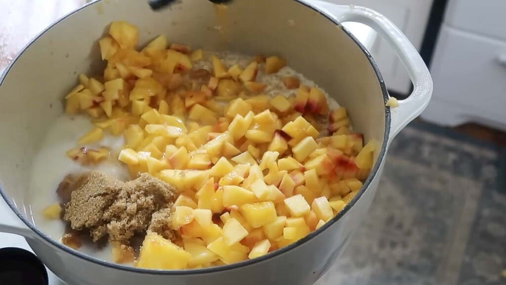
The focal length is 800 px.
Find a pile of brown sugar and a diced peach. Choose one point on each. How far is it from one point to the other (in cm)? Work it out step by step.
Pile of brown sugar: pixel (118, 206), depth ~ 51.7 cm
Diced peach: pixel (161, 254), depth ~ 48.4 cm
Offset in the image plane ~ 4.1 cm
Depth offset = 51.7 - 48.4 = 3.3 cm
Distance = sqrt(offset in the image plane**2 + depth offset**2) = sqrt(4.1**2 + 3.3**2) = 5.3 cm
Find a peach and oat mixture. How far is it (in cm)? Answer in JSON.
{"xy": [208, 156], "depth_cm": 57.4}
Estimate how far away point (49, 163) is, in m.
0.576
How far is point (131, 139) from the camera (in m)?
0.594
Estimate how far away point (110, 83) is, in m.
0.618
